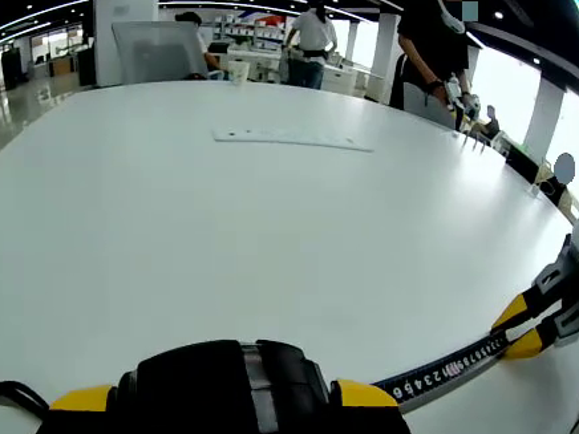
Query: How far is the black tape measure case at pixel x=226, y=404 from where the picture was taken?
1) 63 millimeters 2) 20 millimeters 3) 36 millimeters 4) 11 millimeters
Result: 1
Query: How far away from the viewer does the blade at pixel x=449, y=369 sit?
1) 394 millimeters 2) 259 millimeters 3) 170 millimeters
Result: 3
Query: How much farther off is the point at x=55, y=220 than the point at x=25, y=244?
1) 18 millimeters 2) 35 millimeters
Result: 2
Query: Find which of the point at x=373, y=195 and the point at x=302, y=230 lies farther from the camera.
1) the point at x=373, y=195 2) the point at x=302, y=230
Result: 1
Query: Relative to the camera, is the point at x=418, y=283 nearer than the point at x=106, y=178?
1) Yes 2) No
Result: 1
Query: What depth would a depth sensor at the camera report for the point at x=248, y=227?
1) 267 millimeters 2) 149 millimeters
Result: 1
